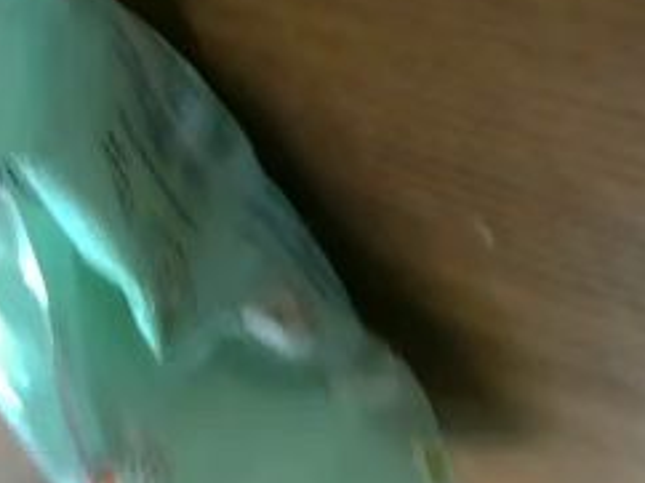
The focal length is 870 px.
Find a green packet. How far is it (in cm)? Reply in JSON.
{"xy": [217, 414], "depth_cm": 10.8}
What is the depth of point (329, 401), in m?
0.118
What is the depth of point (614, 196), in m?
0.105
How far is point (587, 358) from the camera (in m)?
0.121
